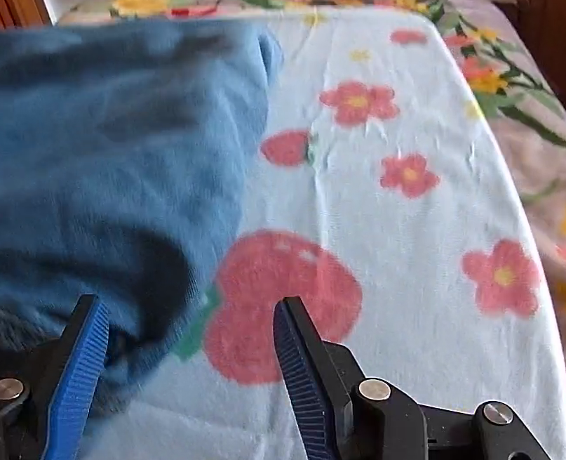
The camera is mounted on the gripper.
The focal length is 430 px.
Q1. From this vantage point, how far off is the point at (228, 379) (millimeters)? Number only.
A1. 207

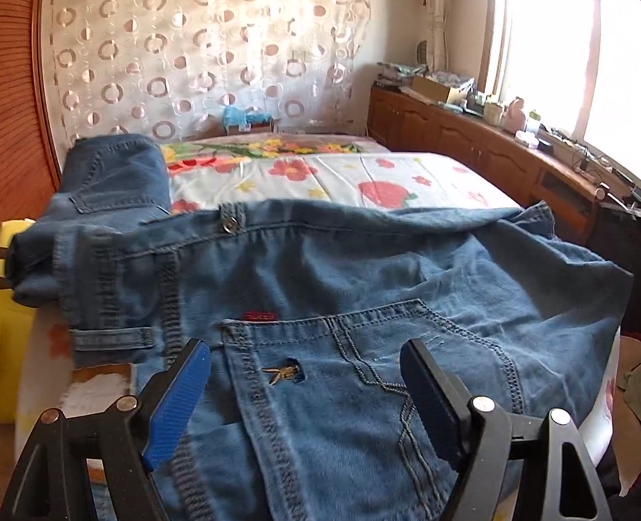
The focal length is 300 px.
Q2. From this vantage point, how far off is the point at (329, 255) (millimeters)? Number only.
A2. 217

